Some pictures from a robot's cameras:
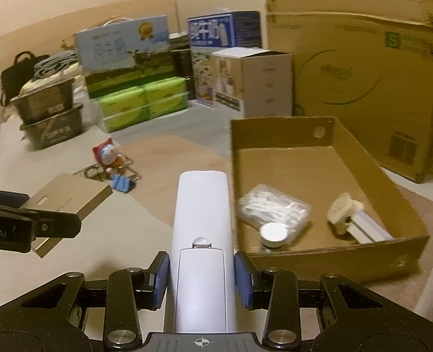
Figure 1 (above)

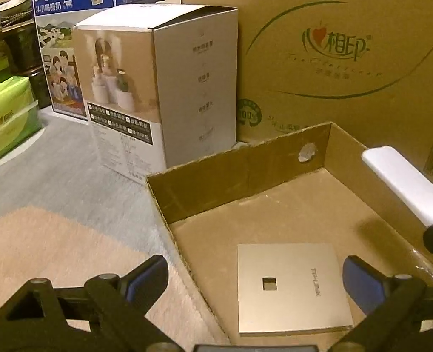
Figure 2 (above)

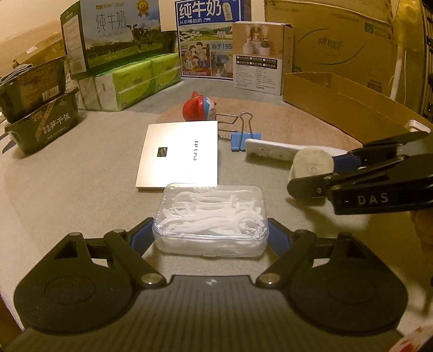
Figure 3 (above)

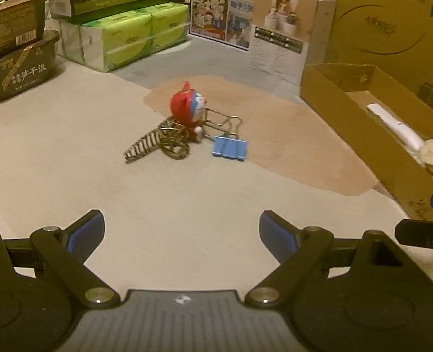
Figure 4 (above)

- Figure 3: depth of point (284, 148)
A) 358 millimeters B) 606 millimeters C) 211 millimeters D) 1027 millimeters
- C) 211 millimeters
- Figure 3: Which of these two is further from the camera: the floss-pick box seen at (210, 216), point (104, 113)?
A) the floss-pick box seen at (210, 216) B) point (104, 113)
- B) point (104, 113)
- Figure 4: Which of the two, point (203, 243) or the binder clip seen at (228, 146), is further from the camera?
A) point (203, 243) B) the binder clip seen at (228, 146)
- B) the binder clip seen at (228, 146)
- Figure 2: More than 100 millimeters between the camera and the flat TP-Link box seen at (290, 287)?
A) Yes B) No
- A) Yes
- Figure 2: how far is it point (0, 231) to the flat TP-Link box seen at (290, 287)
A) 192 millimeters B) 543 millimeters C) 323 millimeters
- C) 323 millimeters
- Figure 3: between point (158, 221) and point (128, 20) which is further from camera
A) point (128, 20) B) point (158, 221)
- A) point (128, 20)
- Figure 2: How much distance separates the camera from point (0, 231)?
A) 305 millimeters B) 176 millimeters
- A) 305 millimeters
